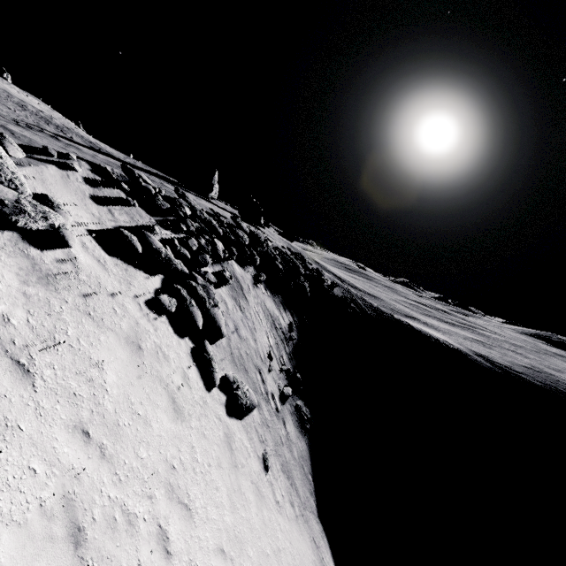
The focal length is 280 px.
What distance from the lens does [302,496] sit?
1379 centimetres

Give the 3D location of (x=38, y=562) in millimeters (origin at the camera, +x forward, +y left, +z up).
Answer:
(4133, 3571, -4075)

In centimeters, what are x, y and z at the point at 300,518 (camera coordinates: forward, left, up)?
(1266, -77, -1054)

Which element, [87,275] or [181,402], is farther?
[181,402]

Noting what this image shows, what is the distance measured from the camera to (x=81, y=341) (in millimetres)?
6738

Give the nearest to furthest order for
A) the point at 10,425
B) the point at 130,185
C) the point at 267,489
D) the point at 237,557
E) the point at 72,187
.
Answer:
1. the point at 10,425
2. the point at 237,557
3. the point at 72,187
4. the point at 267,489
5. the point at 130,185

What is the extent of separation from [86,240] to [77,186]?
125 inches

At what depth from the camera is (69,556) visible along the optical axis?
452cm

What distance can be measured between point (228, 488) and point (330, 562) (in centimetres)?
797

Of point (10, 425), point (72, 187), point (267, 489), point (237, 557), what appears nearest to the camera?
point (10, 425)

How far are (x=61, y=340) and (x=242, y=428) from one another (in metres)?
8.04

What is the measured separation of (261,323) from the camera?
60.7 feet

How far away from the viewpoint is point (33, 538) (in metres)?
4.20

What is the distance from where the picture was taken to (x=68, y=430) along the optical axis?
5.48 m

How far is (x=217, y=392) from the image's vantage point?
37.2ft

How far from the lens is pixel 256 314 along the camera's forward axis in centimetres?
1834

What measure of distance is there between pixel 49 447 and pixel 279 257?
75.4ft

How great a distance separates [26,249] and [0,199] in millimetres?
1197

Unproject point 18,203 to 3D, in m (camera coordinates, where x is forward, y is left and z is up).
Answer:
(6.77, 6.34, 1.89)

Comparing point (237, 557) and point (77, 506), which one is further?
point (237, 557)

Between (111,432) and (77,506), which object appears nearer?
(77,506)

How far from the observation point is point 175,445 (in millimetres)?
7965

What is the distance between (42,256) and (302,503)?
48.1 ft
